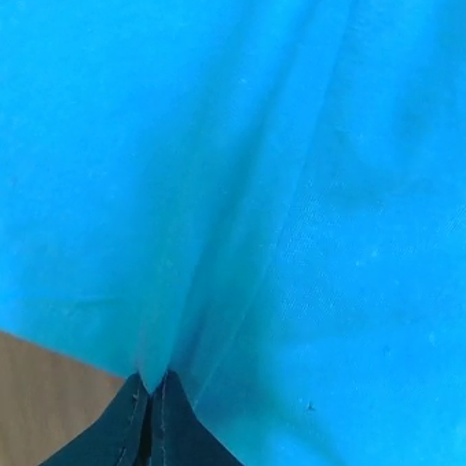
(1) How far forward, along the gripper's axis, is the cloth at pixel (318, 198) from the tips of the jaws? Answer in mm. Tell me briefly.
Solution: 22 mm ahead.
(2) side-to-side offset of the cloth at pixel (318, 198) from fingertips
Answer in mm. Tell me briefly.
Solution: 40 mm right or so.
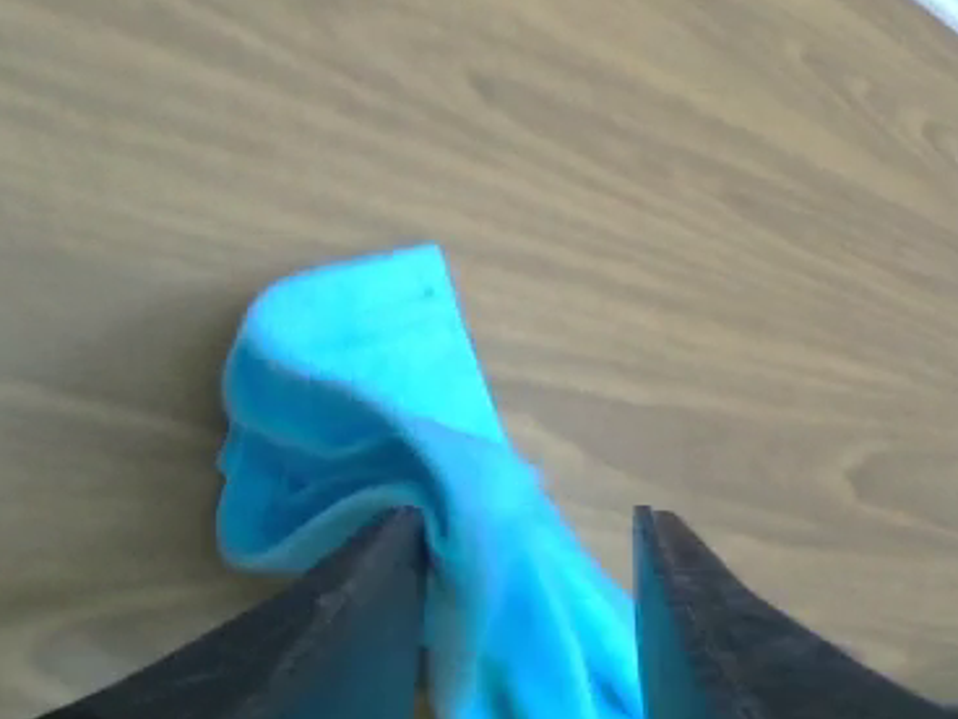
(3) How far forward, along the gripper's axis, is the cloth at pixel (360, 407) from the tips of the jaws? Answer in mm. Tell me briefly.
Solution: 64 mm ahead.
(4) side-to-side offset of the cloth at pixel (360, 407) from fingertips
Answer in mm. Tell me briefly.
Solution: 40 mm left or so.
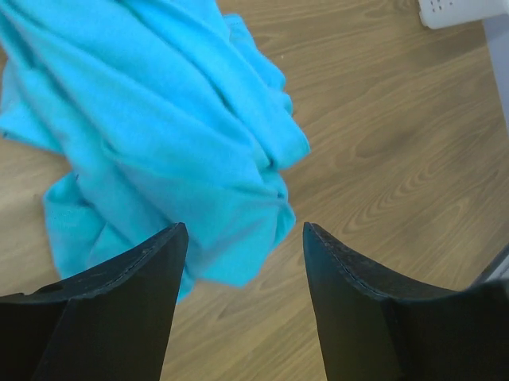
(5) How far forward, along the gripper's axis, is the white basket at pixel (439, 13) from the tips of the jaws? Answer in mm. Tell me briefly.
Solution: 347 mm ahead.
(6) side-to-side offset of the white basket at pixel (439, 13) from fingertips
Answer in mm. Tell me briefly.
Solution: 242 mm right or so.
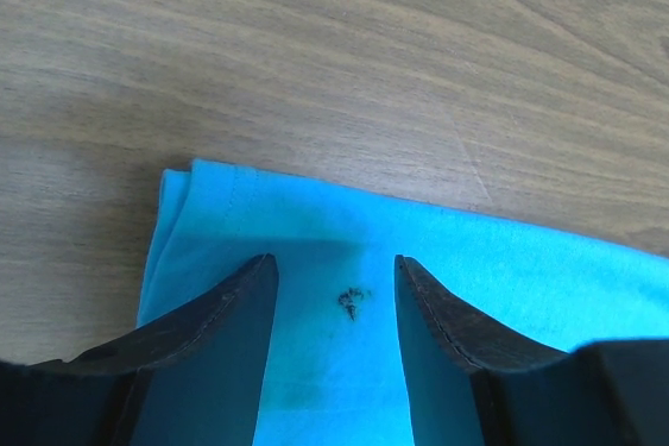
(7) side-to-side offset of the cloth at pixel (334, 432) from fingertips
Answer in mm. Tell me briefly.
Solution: 1 mm left or so.
